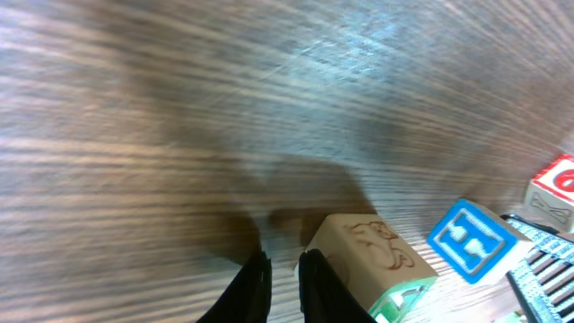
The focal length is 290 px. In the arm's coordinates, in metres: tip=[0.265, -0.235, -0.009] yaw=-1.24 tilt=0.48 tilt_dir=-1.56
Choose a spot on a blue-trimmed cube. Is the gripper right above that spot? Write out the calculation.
Blue-trimmed cube: at (477, 242)
Going straight down, the gripper lands at: (277, 253)
Offset right in the image ≈ 0.093 m
Offset up in the image ≈ -0.024 m (as if seen from straight overhead; perspective puts the point's pixel above the landing spot)
Image right, in the arm's axes = (cos(yaw), sin(yaw)) = (cos(-1.24), sin(-1.24)) = (0.325, -0.946)
Image up, in the arm's axes = (-sin(yaw), cos(yaw)) = (0.946, 0.325)
Move = offset right × image right + offset up × image up = 0.093 × (0.325, -0.946) + (-0.024) × (0.946, 0.325) = (0.008, -0.096) m
Target = tip + move = (0.265, -0.235) + (0.008, -0.096) = (0.273, -0.331) m
Distance to move = √(0.008² + (-0.096)²) = 0.096 m
Lined up (within 0.02 m)? 0.096 ≥ 0.02, so no
